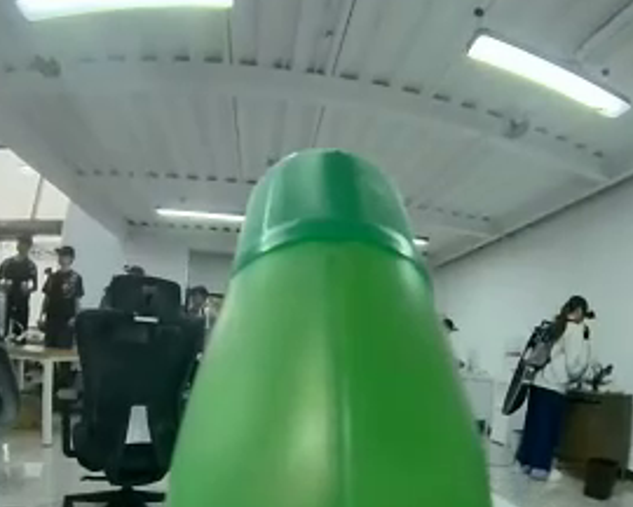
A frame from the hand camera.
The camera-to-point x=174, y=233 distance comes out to 16.9 feet.
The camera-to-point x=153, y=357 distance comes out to 4.2 feet.
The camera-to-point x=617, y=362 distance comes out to 8.6 feet.
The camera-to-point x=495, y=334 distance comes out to 14.1 feet.
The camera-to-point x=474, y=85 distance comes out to 8.2 feet.
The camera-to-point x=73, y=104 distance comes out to 9.3 feet.
